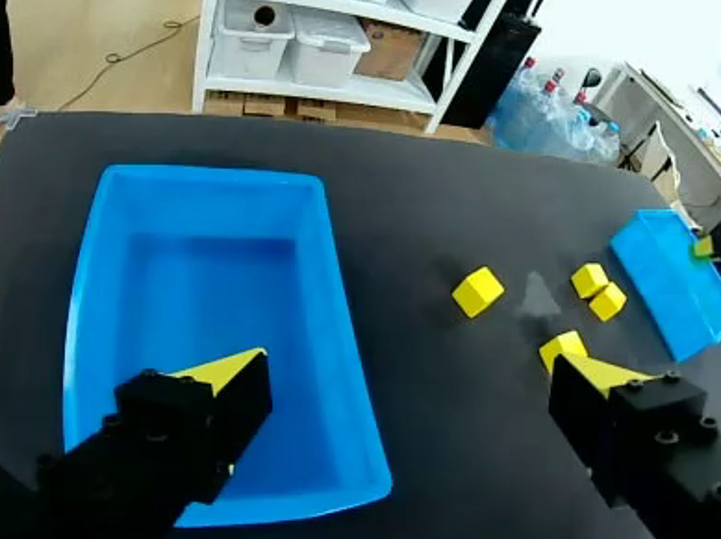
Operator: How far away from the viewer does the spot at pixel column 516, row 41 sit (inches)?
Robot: approx. 60 in
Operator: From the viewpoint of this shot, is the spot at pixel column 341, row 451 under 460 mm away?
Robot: yep
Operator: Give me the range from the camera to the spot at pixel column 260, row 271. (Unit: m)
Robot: approx. 0.31 m
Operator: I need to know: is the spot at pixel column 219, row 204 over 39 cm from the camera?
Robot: nope
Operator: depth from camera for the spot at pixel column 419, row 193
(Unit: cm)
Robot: approx. 43 cm
